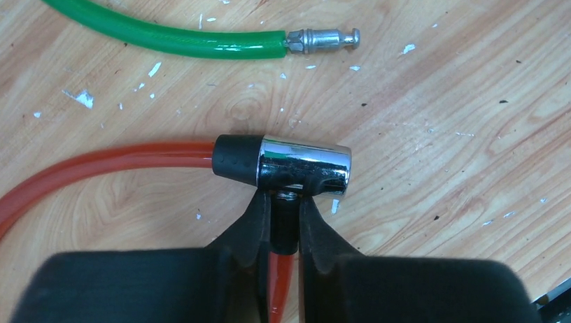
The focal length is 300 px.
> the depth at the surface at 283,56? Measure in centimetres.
The surface at 283,56 appears at a camera distance of 14.1 centimetres.
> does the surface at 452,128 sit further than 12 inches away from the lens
no
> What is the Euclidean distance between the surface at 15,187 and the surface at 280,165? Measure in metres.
From the surface at 15,187 to the surface at 280,165 it is 0.152 metres.
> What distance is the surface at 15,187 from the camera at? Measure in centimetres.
In camera coordinates, the surface at 15,187 has a depth of 16.6 centimetres.
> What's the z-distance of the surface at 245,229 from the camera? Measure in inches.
From where the picture was taken, the surface at 245,229 is about 3.8 inches away.
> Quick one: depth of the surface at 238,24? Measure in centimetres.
In this image, the depth of the surface at 238,24 is roughly 14.7 centimetres.
